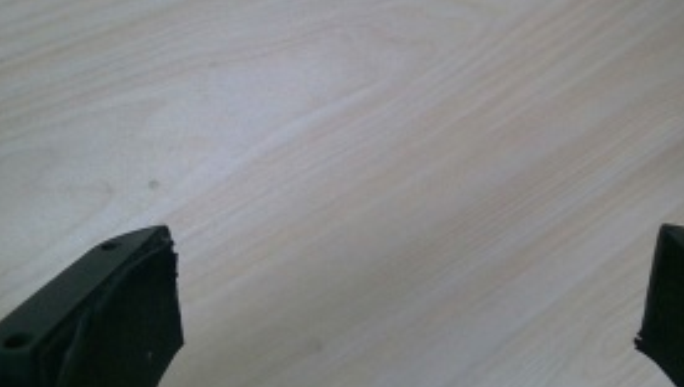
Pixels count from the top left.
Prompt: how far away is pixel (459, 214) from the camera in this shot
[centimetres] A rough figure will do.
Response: Somewhere near 23 centimetres.

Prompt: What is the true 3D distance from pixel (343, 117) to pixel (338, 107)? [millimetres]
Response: I get 5 millimetres.

